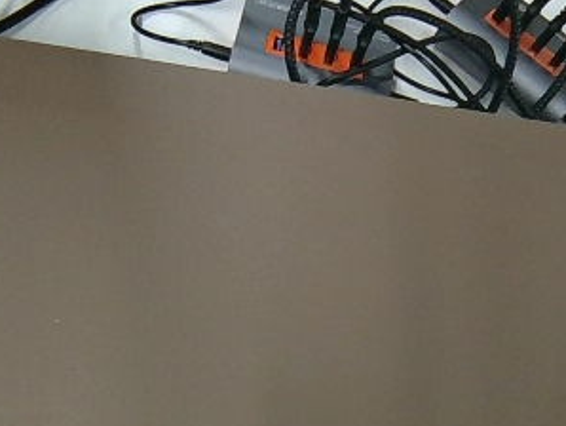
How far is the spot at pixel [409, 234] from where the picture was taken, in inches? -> About 17.0 in.
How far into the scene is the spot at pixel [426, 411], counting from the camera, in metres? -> Depth: 0.396 m.
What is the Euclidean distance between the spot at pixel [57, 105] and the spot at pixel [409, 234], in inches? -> Close to 6.9 in.
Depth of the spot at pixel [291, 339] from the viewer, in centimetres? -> That's 39.9 cm.
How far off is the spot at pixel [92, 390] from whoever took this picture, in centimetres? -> Somewhere near 37.4 cm.
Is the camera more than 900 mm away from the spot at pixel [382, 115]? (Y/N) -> N
